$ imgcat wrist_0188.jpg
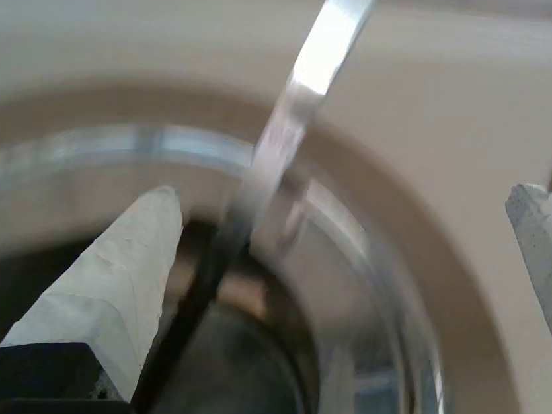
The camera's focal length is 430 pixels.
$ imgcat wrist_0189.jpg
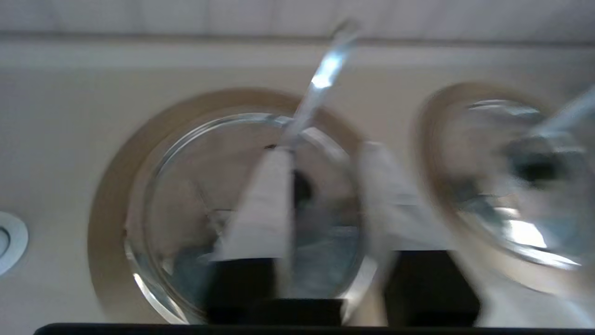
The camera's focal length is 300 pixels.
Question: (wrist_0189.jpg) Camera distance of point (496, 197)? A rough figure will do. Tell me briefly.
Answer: Point (496, 197) lies at roughly 0.40m from the camera.

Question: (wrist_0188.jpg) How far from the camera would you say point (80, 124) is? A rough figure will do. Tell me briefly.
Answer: Point (80, 124) lies at roughly 0.23m from the camera.

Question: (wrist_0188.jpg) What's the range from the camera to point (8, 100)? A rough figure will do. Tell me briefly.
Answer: In camera coordinates, point (8, 100) has a depth of 0.23m.

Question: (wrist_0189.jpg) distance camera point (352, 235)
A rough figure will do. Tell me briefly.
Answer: Judging by eye, point (352, 235) is 0.33m from the camera.

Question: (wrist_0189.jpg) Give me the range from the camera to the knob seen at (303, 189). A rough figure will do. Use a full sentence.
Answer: Looking through the camera, the knob seen at (303, 189) is about 0.34m away.

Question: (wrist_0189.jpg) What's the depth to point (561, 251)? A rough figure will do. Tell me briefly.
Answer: Along the camera's viewing axis, point (561, 251) is 0.38m out.

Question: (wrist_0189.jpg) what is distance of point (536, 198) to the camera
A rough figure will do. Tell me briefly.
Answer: In camera coordinates, point (536, 198) has a depth of 0.41m.

